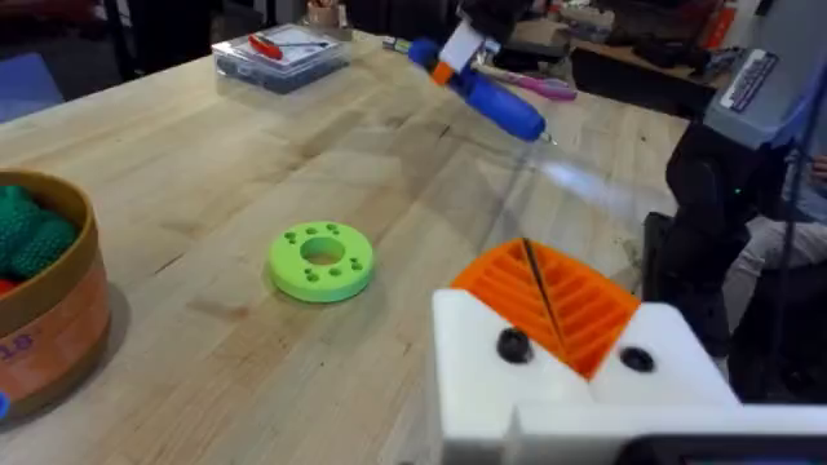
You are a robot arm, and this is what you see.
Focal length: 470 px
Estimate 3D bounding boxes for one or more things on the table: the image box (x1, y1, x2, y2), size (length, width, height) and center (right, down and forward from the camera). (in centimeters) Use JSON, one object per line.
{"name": "green plastic ring", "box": [269, 222, 373, 302], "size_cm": [8.4, 8.2, 2.1], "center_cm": [-7.9, 2.7, 40.0]}

